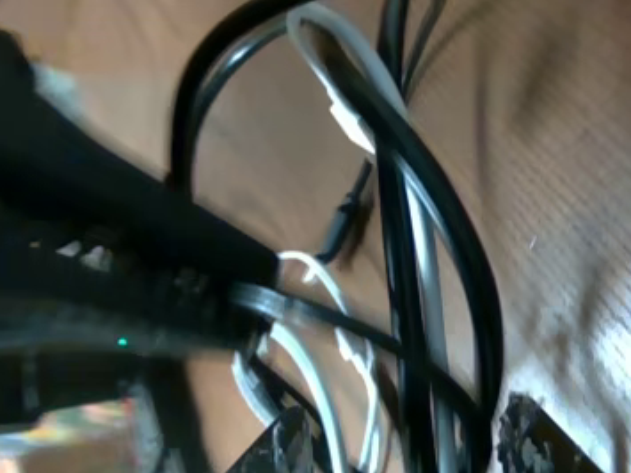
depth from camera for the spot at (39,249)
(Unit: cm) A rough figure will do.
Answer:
8 centimeters
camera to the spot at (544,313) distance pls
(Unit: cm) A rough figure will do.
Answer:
17 centimeters
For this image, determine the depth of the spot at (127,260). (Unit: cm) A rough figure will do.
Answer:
9 centimeters
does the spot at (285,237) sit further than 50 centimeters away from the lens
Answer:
No
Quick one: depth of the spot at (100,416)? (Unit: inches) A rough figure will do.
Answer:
18 inches
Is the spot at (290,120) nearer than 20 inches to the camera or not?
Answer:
Yes
